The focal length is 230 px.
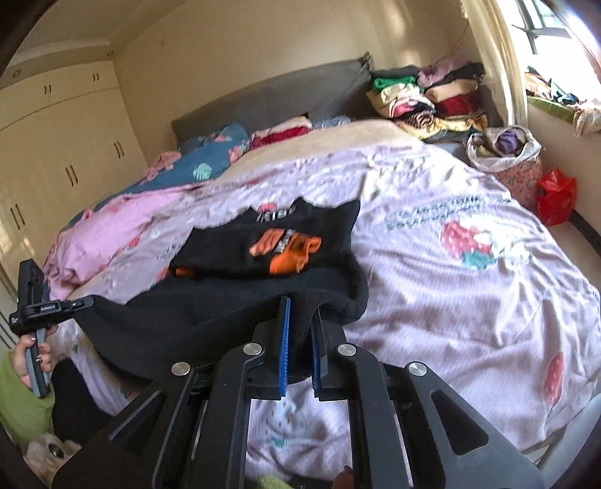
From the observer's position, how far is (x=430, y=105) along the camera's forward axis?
1194 mm

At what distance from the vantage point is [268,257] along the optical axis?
0.363 meters

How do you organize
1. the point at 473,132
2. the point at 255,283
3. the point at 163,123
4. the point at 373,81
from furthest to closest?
1. the point at 163,123
2. the point at 373,81
3. the point at 473,132
4. the point at 255,283

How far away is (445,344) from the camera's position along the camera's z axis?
0.173 meters

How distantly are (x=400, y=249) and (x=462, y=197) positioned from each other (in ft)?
0.701

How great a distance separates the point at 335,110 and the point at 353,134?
825mm

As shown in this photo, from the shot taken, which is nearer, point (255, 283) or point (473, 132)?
point (255, 283)

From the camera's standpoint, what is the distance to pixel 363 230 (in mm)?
379

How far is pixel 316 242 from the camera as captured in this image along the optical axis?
35.6 cm

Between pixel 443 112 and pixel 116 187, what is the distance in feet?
10.644

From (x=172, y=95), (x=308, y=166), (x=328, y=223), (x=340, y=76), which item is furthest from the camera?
(x=172, y=95)

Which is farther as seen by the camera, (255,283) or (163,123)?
(163,123)

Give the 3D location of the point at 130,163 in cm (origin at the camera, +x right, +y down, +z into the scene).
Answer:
(-212.3, -105.5, 219.1)

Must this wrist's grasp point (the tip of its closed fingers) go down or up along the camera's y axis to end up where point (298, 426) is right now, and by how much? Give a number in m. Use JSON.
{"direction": "down", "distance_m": 0.120}

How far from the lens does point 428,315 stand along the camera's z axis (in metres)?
0.202

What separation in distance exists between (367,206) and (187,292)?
1.195 feet

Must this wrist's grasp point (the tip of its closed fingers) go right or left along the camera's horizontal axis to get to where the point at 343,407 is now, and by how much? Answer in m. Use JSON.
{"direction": "right", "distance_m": 0.038}

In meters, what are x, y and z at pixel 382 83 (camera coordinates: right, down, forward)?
(0.619, -1.199, 1.297)

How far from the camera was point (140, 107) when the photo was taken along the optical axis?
2.037m

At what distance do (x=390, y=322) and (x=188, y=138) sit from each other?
2568 millimetres

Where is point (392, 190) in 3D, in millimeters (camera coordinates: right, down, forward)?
(207, -125, 469)

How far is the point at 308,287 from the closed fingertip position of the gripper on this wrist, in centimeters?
16.1

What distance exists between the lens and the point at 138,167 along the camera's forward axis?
2334mm

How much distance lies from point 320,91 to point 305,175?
1557 millimetres

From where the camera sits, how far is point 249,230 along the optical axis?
1.495 feet

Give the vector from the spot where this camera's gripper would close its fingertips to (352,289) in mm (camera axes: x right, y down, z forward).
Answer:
(62, 13, 135)
